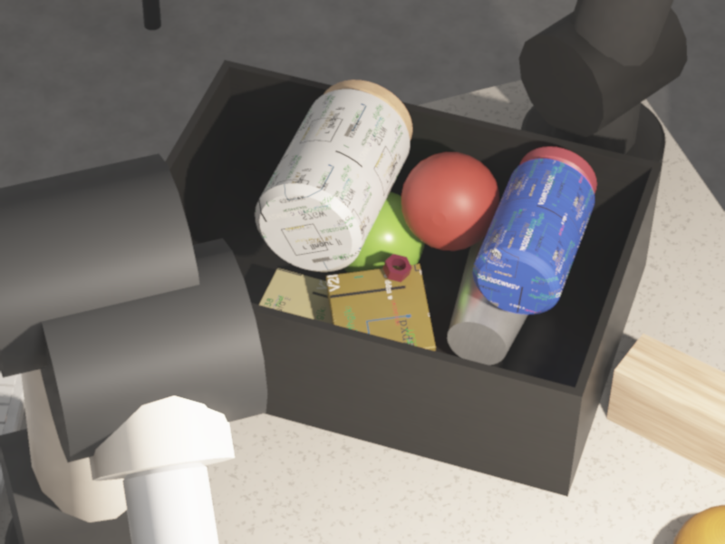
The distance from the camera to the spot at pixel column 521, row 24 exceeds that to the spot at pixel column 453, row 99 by 1.42 metres.
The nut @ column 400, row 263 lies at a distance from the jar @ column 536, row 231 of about 0.13 metres.
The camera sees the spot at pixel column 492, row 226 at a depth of 1.61 metres.
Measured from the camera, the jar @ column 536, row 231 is 1.59 metres away.
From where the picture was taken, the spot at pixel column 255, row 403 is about 1.18 metres away.
